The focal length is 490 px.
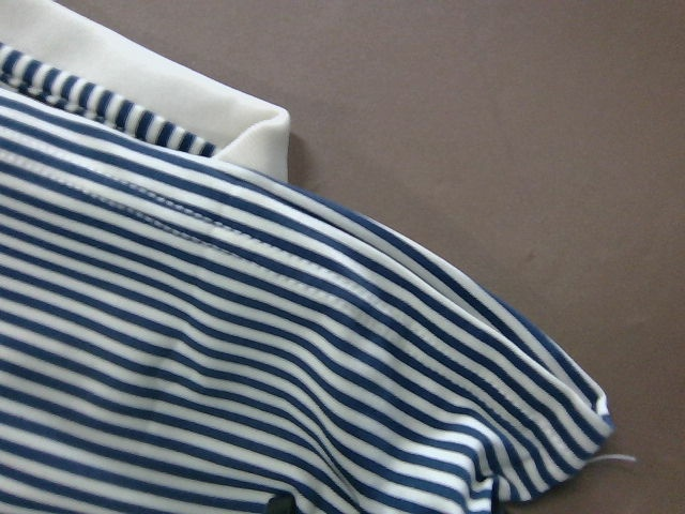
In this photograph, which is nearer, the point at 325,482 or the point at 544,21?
the point at 325,482

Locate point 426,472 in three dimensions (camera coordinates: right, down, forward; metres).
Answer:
(0.023, 0.061, 0.140)

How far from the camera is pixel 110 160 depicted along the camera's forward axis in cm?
14.7

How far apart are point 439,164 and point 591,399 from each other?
0.282 feet

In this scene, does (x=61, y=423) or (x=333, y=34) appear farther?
(x=333, y=34)

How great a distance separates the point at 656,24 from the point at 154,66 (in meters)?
0.170

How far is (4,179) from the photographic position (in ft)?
0.471

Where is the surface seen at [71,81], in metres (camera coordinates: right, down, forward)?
(-0.085, -0.054, 0.153)

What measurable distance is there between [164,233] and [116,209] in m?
0.015

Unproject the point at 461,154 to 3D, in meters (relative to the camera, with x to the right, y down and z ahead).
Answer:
(0.039, -0.033, 0.163)

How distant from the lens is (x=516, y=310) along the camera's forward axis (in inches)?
6.22

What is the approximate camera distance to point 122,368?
144 mm

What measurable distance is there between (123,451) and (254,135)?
0.099 metres

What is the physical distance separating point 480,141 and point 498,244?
1.36 inches

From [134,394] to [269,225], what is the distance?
0.207ft

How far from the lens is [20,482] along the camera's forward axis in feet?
0.451

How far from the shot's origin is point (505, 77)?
166 millimetres

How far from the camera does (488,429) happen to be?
0.146m

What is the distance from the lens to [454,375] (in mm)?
147

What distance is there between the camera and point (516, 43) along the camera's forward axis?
0.551 feet
